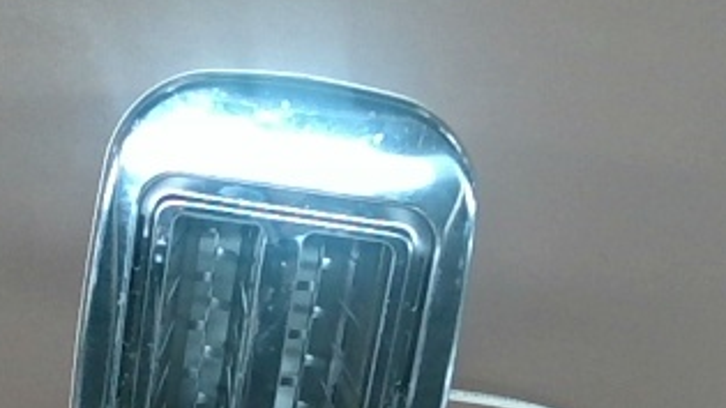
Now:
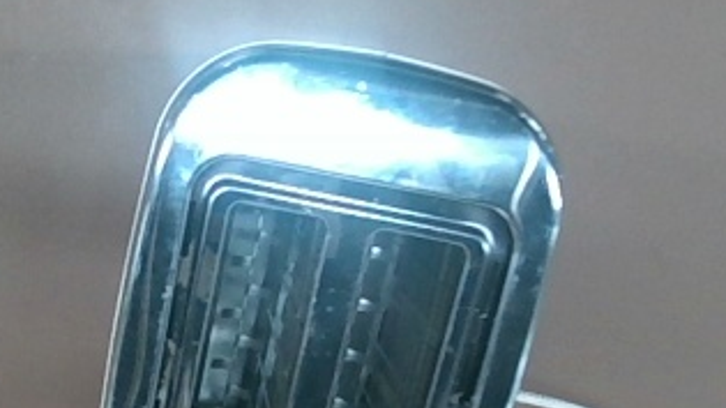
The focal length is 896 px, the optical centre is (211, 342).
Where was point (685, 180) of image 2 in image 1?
[625, 187]
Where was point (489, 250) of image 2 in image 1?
[414, 247]
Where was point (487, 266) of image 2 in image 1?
[412, 262]
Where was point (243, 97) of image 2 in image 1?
[180, 120]
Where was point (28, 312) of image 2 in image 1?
[15, 340]
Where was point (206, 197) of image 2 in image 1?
[152, 211]
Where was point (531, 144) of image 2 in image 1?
[443, 148]
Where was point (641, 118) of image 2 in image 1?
[578, 131]
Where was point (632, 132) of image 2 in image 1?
[570, 144]
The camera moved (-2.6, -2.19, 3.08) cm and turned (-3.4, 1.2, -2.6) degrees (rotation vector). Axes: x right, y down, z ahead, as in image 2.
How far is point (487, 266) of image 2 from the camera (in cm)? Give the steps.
Match in image 1: (412, 262)
Lens distortion: small
With the camera's turn undone = (412, 262) rotated by (3.4, -1.2, 2.6) degrees = (398, 217)
Shift in x = 398 - 487 = -89 px
Pixels from centre = 398 - 211 = 187 px
Depth = (focal length * move right - pixels from centre * move ahead) / shift = (896 * (-2.6) - 187 * 3.08) / (-89) = (-2329.6 - 575.96) / (-89) = -2905.56 / (-89) = 32.6 cm
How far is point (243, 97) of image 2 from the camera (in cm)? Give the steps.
Match in image 1: (180, 120)
Lens distortion: small
With the camera's turn undone = (180, 120) rotated by (3.4, -1.2, 2.6) degrees = (172, 61)
Shift in x = 172 - 243 = -71 px
Pixels from centre = 172 - 211 = -39 px
Depth = (focal length * move right - pixels from centre * move ahead) / shift = (896 * (-2.6) - (-39) * 3.08) / (-71) = (-2329.6 - (-120.12)) / (-71) = -2209.48 / (-71) = 31.1 cm
